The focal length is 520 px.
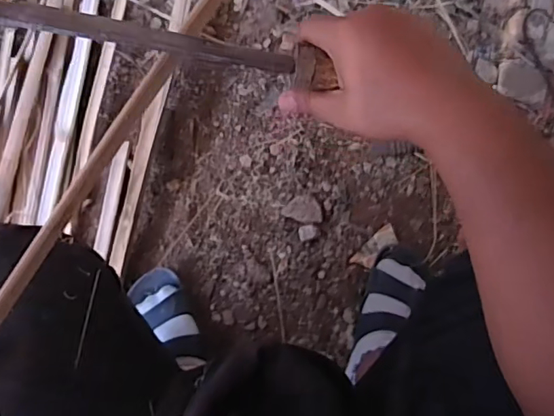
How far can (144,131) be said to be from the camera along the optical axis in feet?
2.739

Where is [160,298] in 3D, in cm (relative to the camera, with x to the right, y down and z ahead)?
(-16.7, 13.1, 78.5)

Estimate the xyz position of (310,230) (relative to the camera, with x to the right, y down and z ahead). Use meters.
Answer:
(0.057, 0.035, 0.815)

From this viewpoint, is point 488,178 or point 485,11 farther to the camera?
point 485,11

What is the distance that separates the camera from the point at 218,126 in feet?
2.880

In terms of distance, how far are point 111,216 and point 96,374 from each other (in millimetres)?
452

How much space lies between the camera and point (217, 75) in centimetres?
90.1

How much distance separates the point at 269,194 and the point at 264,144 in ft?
0.282

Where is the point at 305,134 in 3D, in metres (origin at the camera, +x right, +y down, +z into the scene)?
(0.052, -0.124, 0.858)

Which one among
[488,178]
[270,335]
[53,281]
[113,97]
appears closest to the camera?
[488,178]

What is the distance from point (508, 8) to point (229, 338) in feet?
2.382

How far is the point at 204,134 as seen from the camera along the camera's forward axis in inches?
34.44

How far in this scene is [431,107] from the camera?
0.306 m

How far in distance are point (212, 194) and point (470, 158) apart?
1.946ft

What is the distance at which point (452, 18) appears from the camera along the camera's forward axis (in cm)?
88.1

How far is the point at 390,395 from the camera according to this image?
408mm

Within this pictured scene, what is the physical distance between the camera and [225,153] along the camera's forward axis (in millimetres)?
868

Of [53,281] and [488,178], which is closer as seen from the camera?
[488,178]

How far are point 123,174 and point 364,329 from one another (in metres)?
0.447

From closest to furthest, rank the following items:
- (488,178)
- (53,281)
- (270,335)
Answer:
(488,178)
(53,281)
(270,335)

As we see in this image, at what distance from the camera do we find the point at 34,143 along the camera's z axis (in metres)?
0.859

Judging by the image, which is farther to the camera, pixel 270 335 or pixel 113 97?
pixel 113 97

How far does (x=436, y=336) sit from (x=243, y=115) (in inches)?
22.81
